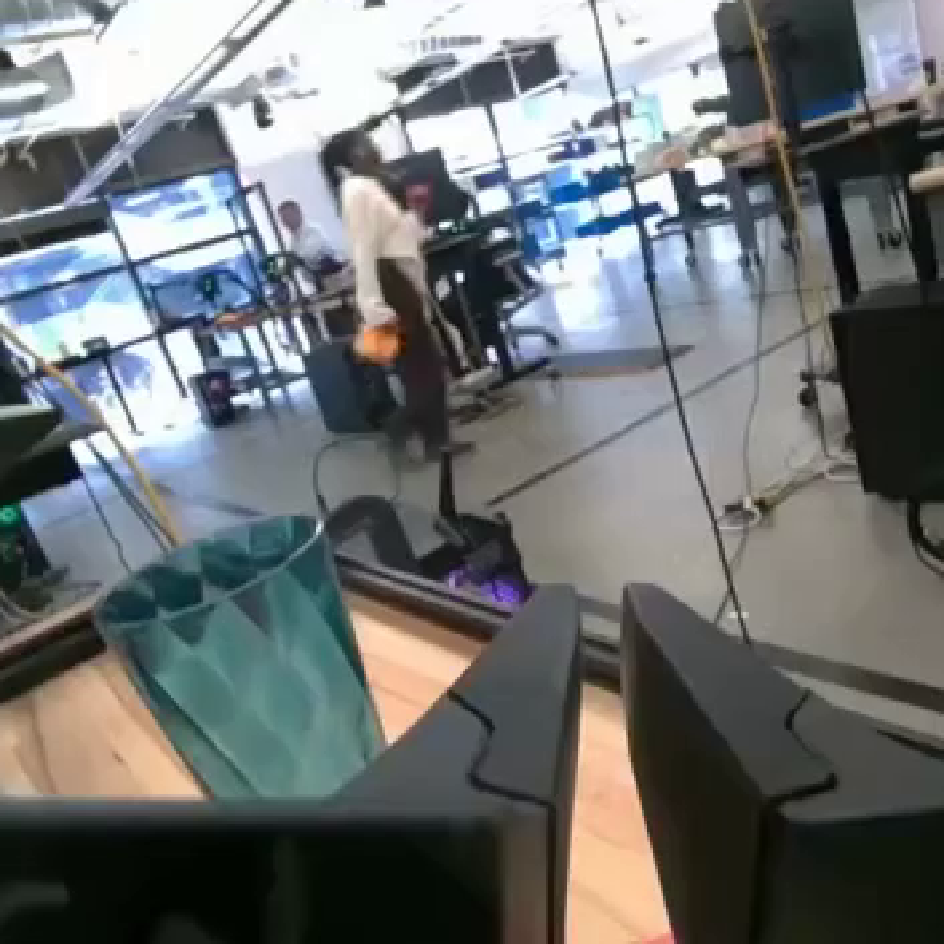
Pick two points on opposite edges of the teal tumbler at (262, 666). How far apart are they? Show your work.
Physical size: about 7.7 cm
Edge pixels: (148, 704), (354, 636)
Size in the image = sqrt((354 - 148)^2 + (704 - 636)^2) = 217 px
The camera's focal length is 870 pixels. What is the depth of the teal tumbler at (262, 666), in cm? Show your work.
Depth = focal length * physical size / size in the image = 870 * 7.7 / 217 = 30.9 cm
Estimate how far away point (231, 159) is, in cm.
517.5
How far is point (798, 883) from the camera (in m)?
0.061
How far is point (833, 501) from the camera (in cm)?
257.6
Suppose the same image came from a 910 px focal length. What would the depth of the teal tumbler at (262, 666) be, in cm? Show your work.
Depth = focal length * physical size / size in the image = 910 * 7.7 / 217 = 32.3 cm
